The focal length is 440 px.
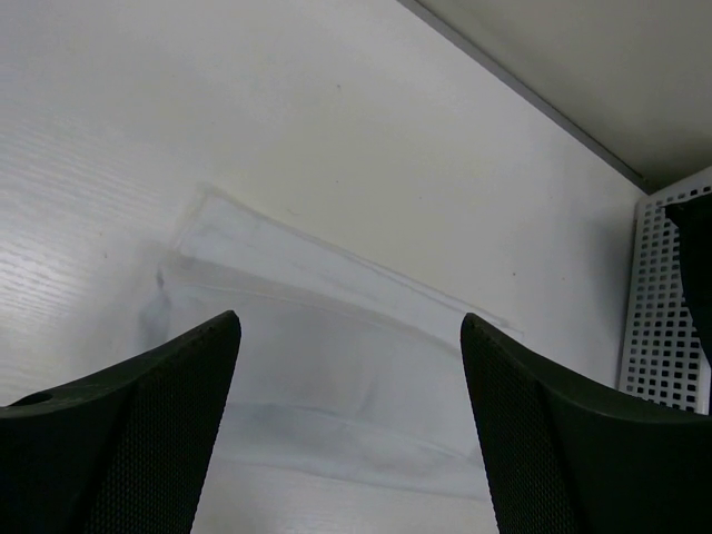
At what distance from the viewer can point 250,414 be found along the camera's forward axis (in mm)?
291

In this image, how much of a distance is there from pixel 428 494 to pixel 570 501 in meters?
0.334

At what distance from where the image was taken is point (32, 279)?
23.7 cm

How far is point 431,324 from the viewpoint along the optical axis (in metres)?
0.373

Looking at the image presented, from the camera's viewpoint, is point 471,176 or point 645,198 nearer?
point 471,176

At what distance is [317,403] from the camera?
1.037ft

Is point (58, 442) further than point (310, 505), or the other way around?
point (310, 505)

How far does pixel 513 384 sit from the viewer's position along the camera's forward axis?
3.69 inches

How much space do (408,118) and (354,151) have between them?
6.5cm

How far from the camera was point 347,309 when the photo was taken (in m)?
0.333

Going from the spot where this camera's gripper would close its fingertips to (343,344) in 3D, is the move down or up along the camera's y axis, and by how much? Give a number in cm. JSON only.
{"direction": "down", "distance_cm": 4.1}

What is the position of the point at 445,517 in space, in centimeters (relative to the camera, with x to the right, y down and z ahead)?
(6.8, 21.8, 37.2)

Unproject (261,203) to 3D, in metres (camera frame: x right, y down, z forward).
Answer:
(-0.072, -0.042, 0.304)

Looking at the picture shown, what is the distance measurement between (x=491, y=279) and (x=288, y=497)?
25.3 cm

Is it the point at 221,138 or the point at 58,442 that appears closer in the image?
the point at 58,442

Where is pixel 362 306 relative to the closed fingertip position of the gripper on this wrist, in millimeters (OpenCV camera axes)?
(3, 14, 191)

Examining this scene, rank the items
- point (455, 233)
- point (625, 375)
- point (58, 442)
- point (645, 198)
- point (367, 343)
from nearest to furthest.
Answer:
1. point (58, 442)
2. point (367, 343)
3. point (455, 233)
4. point (625, 375)
5. point (645, 198)

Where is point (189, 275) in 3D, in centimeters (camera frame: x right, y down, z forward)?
(-11.2, 0.7, 27.8)

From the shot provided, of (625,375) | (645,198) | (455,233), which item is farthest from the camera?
(645,198)

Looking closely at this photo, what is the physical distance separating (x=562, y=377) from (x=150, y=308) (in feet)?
0.807

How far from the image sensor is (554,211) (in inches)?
18.38

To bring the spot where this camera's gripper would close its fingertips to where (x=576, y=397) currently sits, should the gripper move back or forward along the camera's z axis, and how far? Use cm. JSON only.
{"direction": "back", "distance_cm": 7.3}

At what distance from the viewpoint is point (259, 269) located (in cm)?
30.1

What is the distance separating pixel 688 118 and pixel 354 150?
1.229ft

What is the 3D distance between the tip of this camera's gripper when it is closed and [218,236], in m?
0.170

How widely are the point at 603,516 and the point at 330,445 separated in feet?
0.918

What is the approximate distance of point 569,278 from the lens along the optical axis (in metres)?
0.474
